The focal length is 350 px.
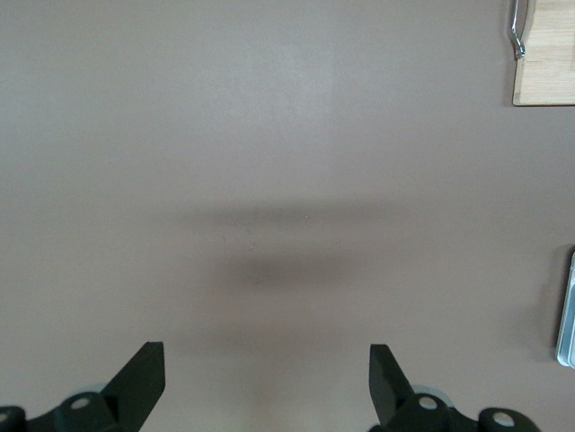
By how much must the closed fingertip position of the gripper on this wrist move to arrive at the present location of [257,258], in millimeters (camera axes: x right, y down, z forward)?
(-40, -3, 369)

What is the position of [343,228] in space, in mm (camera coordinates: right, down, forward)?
(80, 12, 523)

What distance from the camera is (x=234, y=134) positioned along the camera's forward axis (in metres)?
0.490

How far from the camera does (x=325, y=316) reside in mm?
556

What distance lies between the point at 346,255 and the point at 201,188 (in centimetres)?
23.8

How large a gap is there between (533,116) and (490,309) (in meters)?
0.297

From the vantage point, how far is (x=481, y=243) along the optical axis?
529 mm

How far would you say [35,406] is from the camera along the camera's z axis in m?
0.592

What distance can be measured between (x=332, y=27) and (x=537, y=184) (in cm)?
37.2

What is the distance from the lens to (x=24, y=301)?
548 millimetres

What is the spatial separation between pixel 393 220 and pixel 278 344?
271 millimetres

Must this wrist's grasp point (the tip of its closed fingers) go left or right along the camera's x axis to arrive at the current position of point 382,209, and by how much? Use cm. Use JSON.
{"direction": "right", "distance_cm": 14.7}

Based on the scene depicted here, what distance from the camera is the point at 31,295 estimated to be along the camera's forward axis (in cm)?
54.6

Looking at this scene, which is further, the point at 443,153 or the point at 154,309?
the point at 154,309

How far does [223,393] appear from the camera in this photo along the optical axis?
0.590m

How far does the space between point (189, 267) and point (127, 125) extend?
22.4 centimetres

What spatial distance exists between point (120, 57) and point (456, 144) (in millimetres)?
480

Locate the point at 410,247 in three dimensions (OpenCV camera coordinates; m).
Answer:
(0.183, 0.041, 0.530)

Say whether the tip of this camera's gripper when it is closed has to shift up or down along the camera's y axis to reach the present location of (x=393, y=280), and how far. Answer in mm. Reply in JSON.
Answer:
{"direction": "down", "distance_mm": 32}

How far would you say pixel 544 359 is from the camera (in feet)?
1.887

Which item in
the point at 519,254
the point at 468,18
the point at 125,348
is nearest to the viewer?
the point at 468,18

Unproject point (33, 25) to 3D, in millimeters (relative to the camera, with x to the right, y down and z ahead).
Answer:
(-338, -255, 456)

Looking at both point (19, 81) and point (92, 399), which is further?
point (19, 81)

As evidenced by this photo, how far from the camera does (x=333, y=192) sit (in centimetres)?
51.0

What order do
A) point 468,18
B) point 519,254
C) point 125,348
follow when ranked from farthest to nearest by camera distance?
1. point 125,348
2. point 519,254
3. point 468,18

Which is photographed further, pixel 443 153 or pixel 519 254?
pixel 519 254

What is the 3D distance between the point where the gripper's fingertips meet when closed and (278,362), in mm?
446
